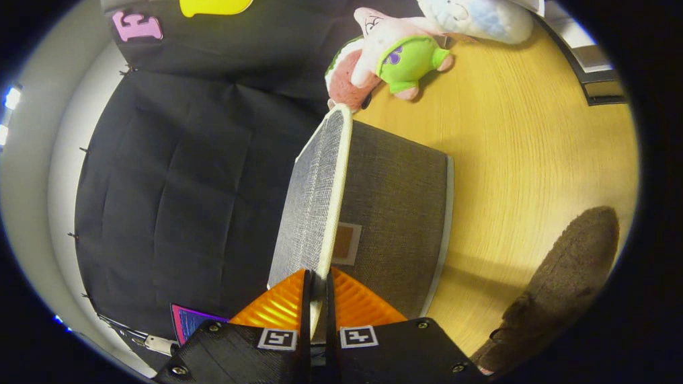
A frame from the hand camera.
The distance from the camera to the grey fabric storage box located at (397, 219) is 8.0 inches.
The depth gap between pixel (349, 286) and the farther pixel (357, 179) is 2.6 inches.
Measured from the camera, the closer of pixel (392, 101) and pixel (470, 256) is pixel (470, 256).
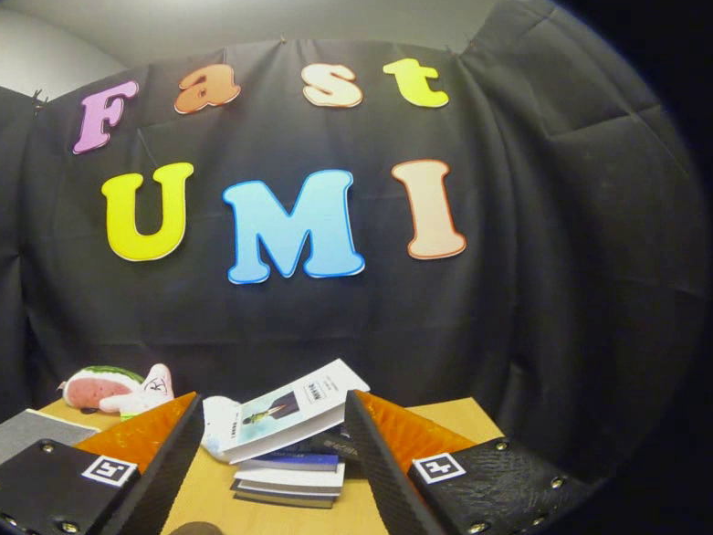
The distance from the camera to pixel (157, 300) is 28.5 inches.
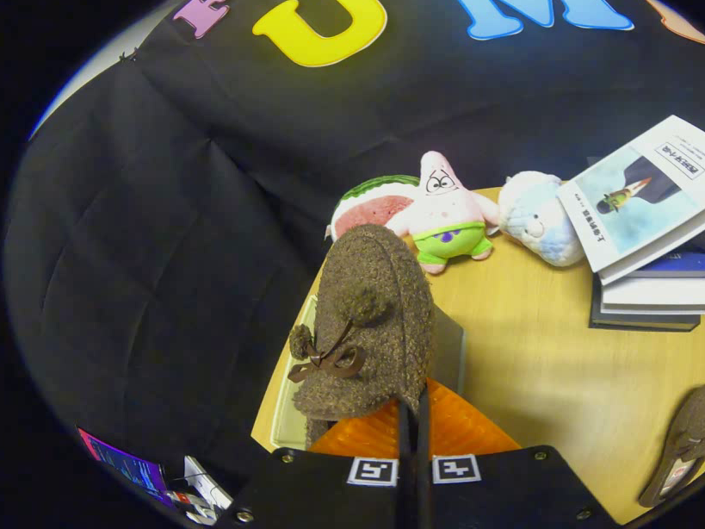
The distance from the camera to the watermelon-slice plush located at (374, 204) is 23.6 inches.
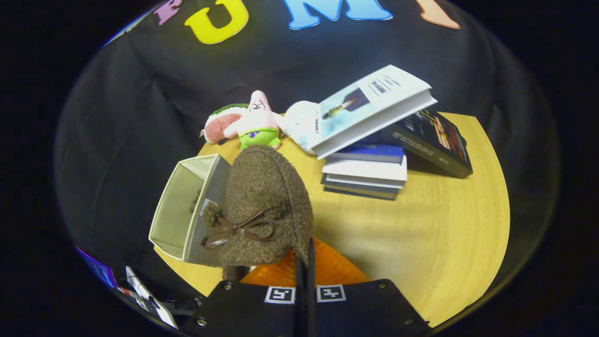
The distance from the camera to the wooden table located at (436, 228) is 9.8 inches.
